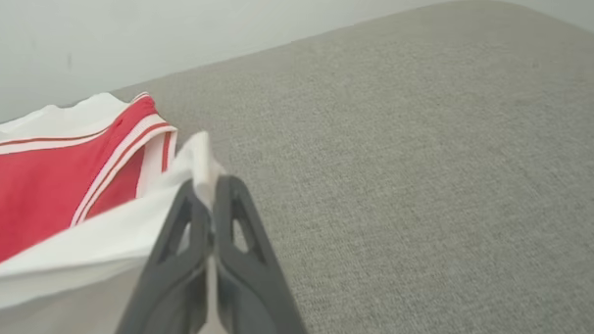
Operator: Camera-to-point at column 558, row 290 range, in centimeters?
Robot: 20.2 cm
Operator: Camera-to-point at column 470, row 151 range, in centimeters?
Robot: 27.5 cm
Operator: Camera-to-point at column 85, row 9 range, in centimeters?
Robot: 56.2 cm
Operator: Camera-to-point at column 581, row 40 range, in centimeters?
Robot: 39.0 cm
